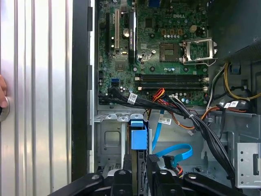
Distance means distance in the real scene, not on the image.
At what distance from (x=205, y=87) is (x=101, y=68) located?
0.753ft

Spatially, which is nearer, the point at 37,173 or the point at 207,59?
the point at 207,59

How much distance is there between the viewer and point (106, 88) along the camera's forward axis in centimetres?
35.8

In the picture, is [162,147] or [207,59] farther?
[162,147]

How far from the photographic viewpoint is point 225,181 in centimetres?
30.6

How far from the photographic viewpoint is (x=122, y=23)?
359mm

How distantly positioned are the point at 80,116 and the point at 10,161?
30.2 centimetres

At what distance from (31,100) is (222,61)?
438mm

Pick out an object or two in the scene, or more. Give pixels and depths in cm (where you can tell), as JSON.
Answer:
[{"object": "blue cable", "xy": [187, 155]}, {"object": "disk", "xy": [138, 139], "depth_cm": 21.8}]

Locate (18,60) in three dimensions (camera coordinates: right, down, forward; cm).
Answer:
(-25.8, -9.2, 37.4)

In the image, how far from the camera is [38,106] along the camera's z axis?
0.375 metres

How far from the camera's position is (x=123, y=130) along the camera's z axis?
0.221m

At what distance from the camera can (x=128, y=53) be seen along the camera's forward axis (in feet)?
0.970

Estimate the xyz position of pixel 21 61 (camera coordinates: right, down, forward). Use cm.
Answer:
(-25.3, -9.0, 37.4)

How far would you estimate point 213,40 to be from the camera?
0.351 metres

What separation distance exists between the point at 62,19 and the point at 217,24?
348 millimetres

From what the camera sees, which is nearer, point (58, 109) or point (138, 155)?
point (138, 155)

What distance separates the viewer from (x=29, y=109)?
374 millimetres
